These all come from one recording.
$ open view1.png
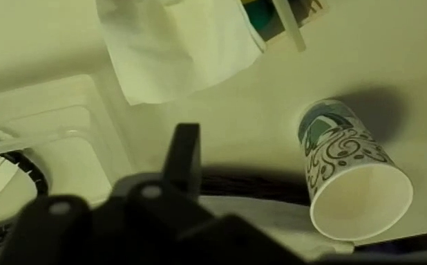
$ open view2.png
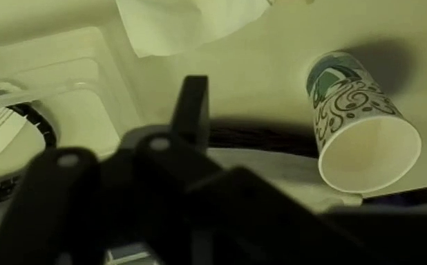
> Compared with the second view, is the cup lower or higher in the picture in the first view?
lower
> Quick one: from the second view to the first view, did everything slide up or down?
down
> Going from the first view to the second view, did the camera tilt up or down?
down
